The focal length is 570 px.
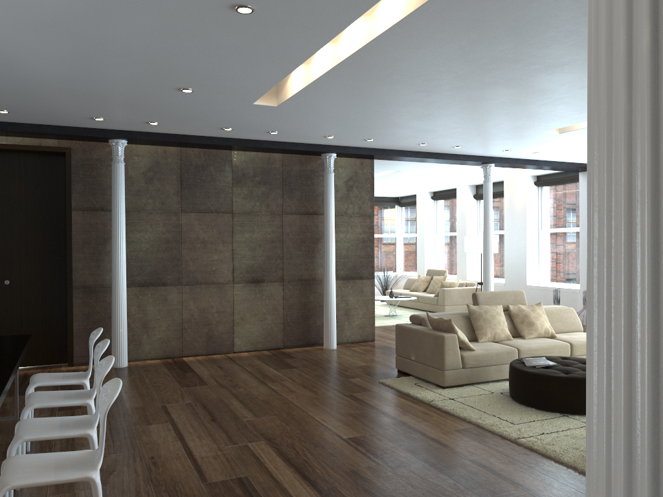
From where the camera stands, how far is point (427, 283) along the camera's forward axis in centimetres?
1392

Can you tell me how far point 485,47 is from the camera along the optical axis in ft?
14.0

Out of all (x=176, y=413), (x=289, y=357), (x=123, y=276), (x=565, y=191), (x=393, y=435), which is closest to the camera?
(x=393, y=435)

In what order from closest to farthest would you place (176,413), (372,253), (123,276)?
(176,413)
(123,276)
(372,253)

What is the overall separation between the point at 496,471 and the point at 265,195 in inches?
215

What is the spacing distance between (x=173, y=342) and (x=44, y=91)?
375 cm

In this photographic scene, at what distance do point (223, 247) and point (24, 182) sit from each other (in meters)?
2.65

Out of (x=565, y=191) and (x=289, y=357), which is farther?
(x=565, y=191)

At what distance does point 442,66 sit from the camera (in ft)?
15.4

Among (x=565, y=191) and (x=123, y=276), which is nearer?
(x=123, y=276)

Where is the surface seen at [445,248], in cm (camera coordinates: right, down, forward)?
(305, 1, 1541)

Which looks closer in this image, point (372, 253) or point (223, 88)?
point (223, 88)

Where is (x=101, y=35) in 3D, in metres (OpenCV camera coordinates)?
(-1.59, -1.48, 3.98)

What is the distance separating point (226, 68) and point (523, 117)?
3606 mm

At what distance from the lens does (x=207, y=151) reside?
26.4ft

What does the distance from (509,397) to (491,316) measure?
133cm

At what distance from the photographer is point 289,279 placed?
854 centimetres

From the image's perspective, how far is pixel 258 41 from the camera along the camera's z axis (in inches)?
161

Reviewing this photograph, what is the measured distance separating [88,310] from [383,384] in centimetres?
394

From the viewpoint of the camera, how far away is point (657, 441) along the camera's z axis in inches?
18.3

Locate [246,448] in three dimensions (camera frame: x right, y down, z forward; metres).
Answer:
(-0.65, 1.51, 4.35)

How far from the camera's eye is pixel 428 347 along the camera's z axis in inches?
246

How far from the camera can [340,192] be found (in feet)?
29.2
